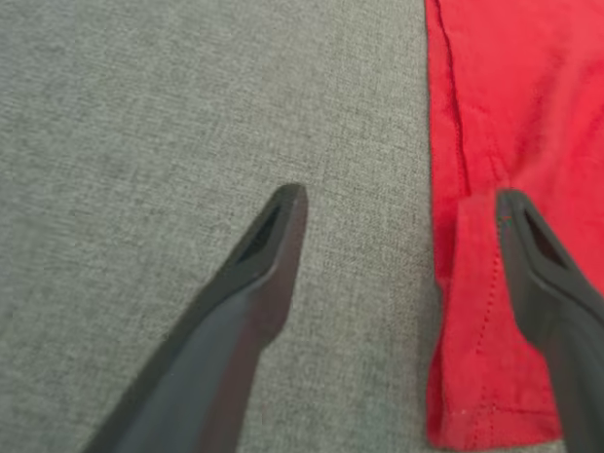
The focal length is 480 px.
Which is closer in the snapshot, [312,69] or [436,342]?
[436,342]

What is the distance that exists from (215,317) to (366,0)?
19.3cm

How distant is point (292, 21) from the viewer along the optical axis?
198 millimetres

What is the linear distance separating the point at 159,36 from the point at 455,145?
0.118 meters

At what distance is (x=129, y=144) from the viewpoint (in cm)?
15.3

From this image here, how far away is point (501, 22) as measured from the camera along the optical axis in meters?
0.233

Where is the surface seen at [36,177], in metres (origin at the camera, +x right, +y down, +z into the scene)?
(-0.073, -0.014, 0.143)

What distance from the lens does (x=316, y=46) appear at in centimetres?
19.3

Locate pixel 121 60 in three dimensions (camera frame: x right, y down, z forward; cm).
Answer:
(-6.2, -5.7, 16.9)

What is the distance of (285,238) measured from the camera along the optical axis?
0.303 ft

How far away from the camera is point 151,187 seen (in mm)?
148

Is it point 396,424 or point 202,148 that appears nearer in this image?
point 396,424

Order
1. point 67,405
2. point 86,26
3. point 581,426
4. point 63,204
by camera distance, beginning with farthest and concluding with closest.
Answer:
point 86,26, point 63,204, point 67,405, point 581,426

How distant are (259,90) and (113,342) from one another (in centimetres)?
9.5

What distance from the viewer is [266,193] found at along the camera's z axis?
6.04 inches

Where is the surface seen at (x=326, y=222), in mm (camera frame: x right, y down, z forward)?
(8, -1, 153)

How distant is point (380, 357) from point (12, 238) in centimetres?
10.1

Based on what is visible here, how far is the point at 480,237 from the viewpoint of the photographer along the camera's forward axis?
0.137m

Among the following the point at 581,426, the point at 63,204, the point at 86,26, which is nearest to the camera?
the point at 581,426

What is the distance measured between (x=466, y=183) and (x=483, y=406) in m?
0.079

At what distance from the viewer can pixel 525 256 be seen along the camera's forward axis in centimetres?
8.0
